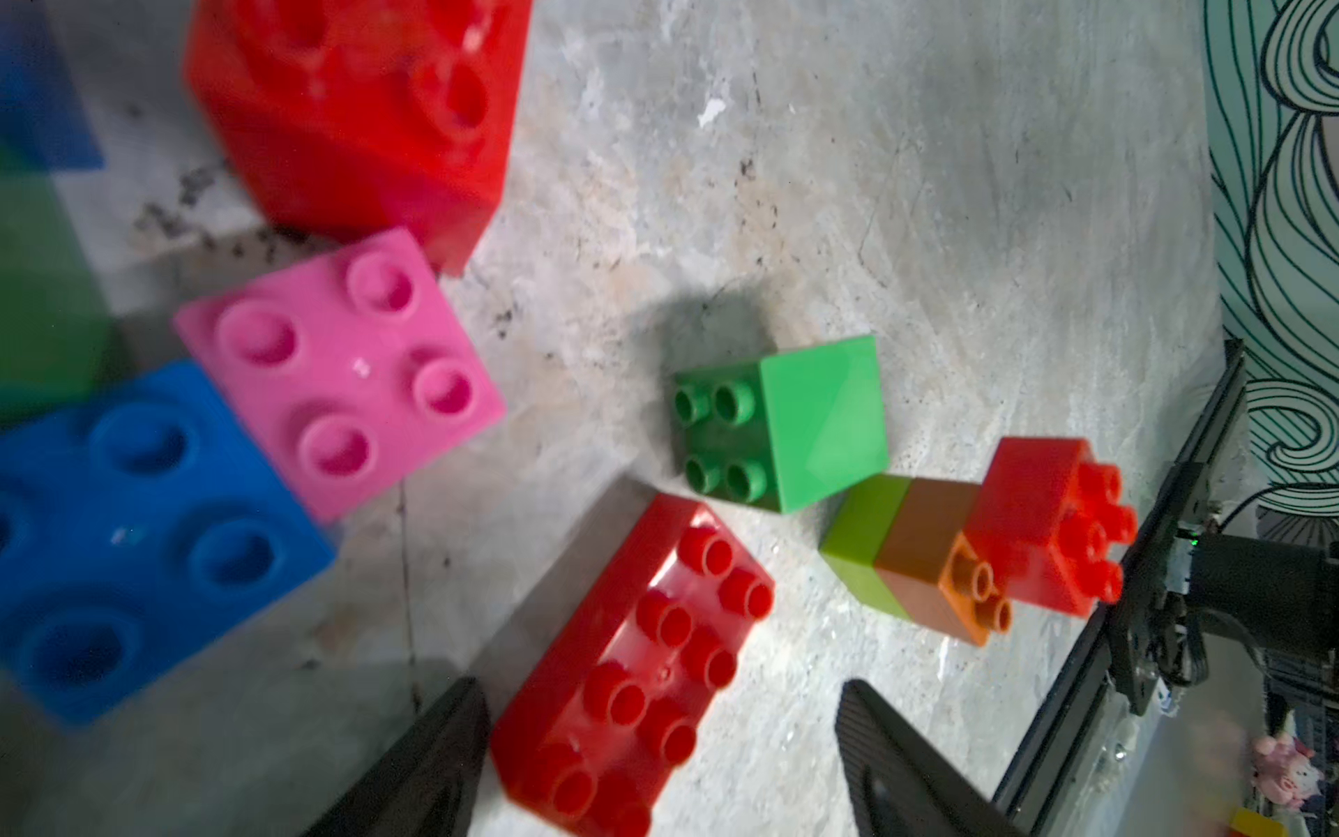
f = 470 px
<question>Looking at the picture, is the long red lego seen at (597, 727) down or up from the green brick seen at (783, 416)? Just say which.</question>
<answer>down</answer>
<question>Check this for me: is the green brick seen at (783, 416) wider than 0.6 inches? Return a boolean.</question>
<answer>true</answer>
